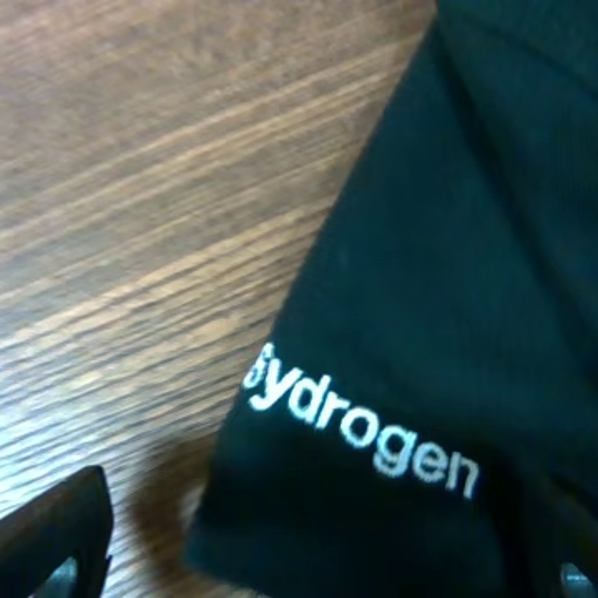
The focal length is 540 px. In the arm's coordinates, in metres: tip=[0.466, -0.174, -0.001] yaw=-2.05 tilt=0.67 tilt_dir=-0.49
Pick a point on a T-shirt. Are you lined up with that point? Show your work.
T-shirt: at (548, 414)
Going straight down, the gripper lands at: (326, 494)
Gap right in the image ≈ 0.042 m
Gap up in the image ≈ 0.014 m
Image right, in the arm's axes = (cos(yaw), sin(yaw)) = (cos(-2.05), sin(-2.05)) = (-0.461, -0.887)
Image up, in the arm's axes = (-sin(yaw), cos(yaw)) = (0.887, -0.461)
Move = gap right × image right + gap up × image up = 0.042 × (-0.461, -0.887) + 0.014 × (0.887, -0.461) = (-0.007, -0.044) m
Goal = tip + move = (0.466, -0.174) + (-0.007, -0.044) = (0.459, -0.218) m
Distance to move = √((-0.007)² + (-0.044)²) = 0.045 m
Lined up (within 0.02 m)? 0.045 ≥ 0.02, so no
